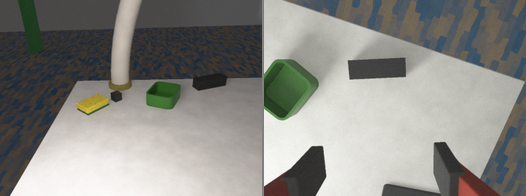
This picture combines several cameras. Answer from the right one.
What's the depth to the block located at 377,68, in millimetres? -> 398 millimetres
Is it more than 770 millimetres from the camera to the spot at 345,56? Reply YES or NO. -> NO
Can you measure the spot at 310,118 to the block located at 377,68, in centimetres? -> 20.9 centimetres
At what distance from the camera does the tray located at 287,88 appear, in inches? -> 17.5 inches
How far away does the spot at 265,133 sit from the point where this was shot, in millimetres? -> 470 millimetres
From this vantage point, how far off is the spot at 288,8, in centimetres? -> 41.3 centimetres
